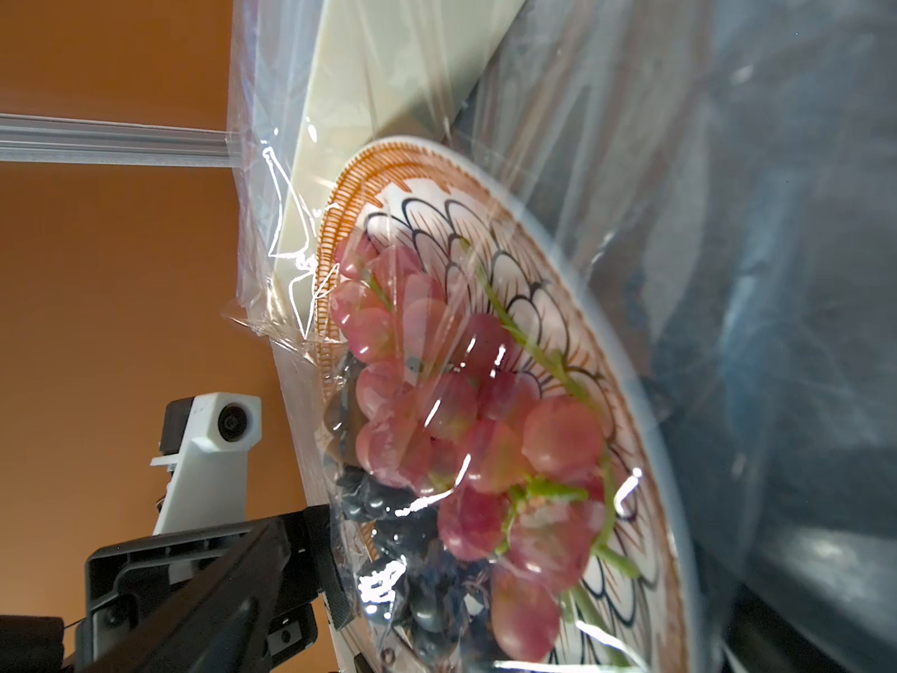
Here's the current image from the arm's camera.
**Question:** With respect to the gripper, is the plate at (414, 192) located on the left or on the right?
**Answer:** Left

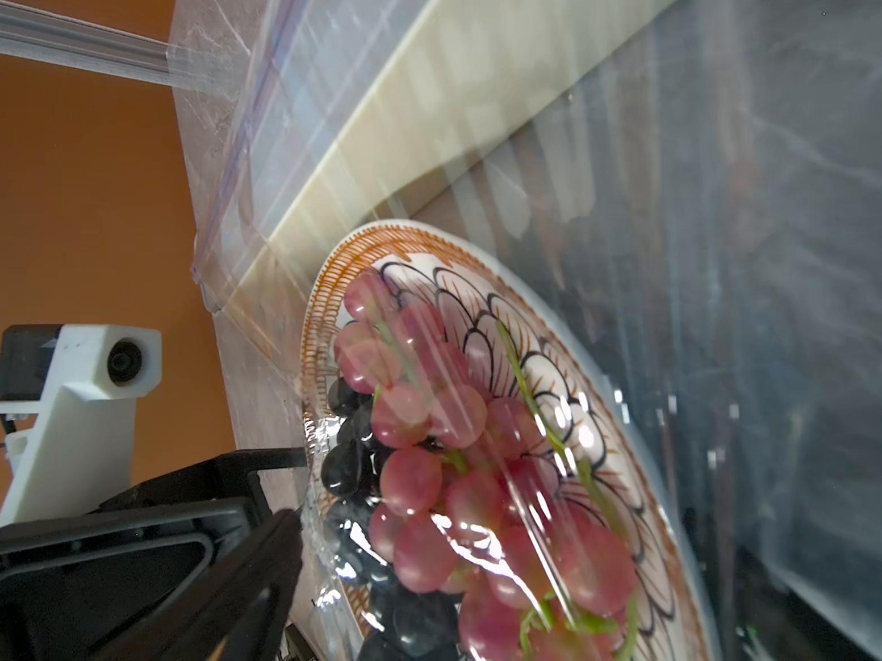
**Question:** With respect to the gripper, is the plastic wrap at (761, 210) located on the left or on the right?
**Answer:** Right

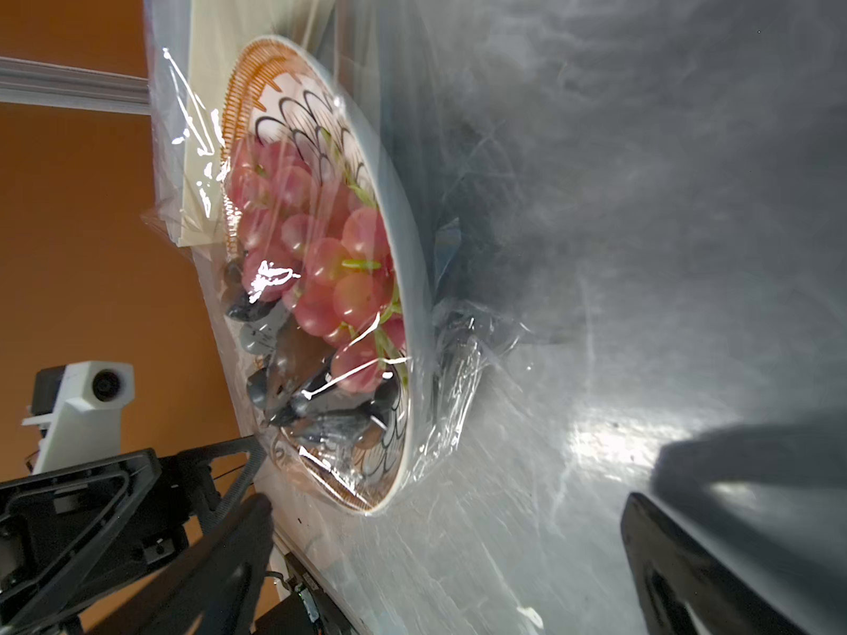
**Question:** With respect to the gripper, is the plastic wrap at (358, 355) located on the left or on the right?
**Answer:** Left

